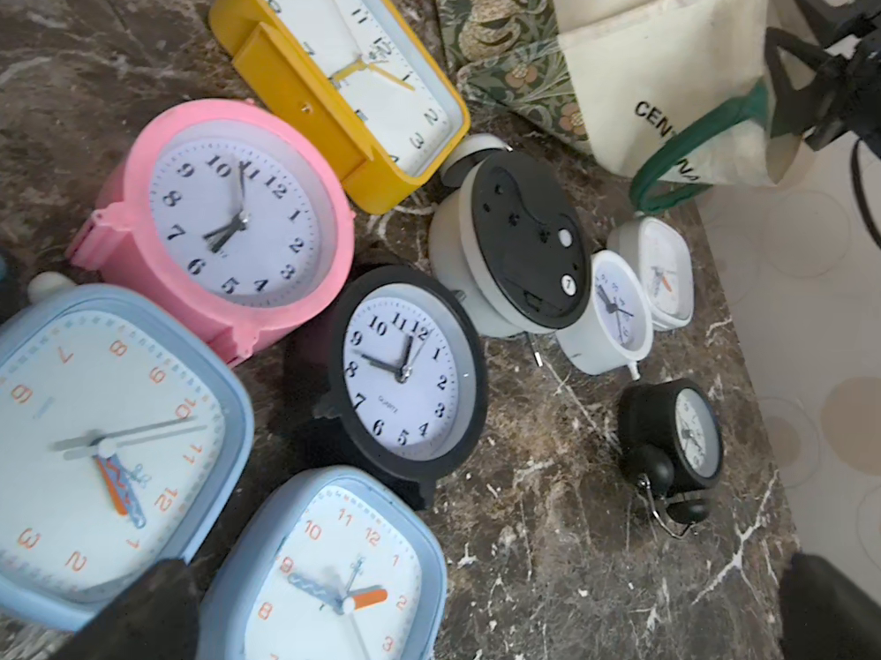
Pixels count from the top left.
Operator: Using screen coordinates where y increases downward, is the dy needed to move a cursor from the yellow clock seen at (309, 26) to the black alarm clock seen at (385, 372) positive or negative?
A) negative
B) positive
Robot: B)
Operator: To tow the canvas bag seen at (609, 4) toward the nearer side edge of the picture, do you pull it left?
A) no
B) yes
Robot: A)
Operator: Cropping away the lower part of the picture bit by bit, which of the yellow clock seen at (309, 26) or the black alarm clock seen at (385, 372) is the last to remain?
A) the black alarm clock
B) the yellow clock
Robot: B)
Operator: If the camera turned away from the canvas bag seen at (609, 4) by mistake, from which edge of the view would the canvas bag seen at (609, 4) leave, right or left?
A) right
B) left
Robot: A)
